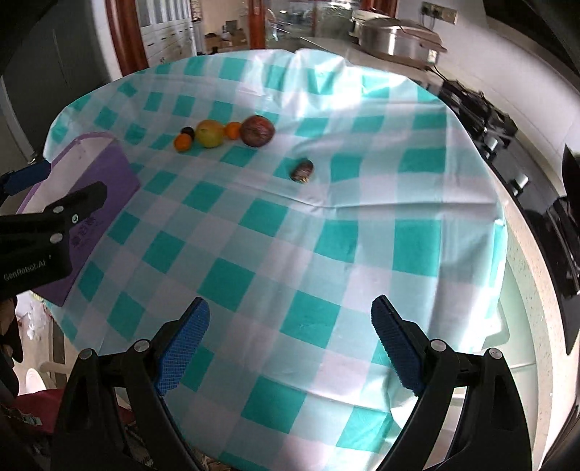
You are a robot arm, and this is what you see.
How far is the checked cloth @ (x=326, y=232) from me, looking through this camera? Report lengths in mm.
296 mm.
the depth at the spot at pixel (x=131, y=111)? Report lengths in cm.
39.5 cm.
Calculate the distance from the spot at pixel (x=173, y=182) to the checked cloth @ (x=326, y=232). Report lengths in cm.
27.8 cm.
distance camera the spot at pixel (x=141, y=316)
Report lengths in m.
0.228 m.
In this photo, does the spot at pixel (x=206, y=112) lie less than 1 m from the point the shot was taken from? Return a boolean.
True
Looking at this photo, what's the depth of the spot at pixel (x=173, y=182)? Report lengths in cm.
34.8 cm.
